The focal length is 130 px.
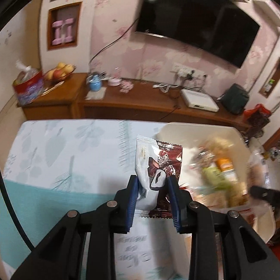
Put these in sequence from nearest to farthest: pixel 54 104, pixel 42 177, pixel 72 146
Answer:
pixel 42 177 < pixel 72 146 < pixel 54 104

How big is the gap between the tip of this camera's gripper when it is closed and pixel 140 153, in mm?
30

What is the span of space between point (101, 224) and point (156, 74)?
126.1cm

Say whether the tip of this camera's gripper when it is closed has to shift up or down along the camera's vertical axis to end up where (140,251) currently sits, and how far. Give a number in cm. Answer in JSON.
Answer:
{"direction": "down", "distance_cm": 15.8}

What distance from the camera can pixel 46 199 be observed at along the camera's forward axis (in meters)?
0.203

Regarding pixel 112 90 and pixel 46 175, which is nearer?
pixel 46 175

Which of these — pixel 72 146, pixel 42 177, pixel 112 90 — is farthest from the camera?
pixel 112 90

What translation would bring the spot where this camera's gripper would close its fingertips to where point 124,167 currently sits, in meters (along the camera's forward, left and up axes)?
(0.153, 0.045, -0.018)

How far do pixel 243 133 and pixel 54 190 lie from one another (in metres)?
1.473

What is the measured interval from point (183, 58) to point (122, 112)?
732 mm

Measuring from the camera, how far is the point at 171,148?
13.7 cm

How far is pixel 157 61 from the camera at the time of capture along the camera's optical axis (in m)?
1.021

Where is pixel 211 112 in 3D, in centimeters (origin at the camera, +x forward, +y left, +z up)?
(105.4, -63.7, 25.2)

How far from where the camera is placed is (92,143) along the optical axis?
1.007 ft

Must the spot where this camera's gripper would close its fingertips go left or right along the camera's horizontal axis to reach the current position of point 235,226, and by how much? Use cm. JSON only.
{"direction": "right", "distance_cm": 3.9}

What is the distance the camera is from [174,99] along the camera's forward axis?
103.6 cm

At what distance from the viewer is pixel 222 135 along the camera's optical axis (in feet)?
1.027

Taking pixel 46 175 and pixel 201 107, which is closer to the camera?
pixel 46 175

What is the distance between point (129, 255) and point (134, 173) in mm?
170

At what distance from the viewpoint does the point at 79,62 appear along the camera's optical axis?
2.825 ft

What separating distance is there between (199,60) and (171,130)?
112.0cm

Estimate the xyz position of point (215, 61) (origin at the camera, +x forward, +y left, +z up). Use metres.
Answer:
(0.966, -0.715, 0.784)

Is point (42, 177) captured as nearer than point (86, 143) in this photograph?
Yes

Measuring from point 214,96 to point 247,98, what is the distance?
1.343 ft

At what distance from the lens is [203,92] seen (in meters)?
1.223

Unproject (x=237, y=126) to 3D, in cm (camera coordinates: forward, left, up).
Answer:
(111.8, -101.7, 16.3)

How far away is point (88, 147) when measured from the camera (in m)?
0.298
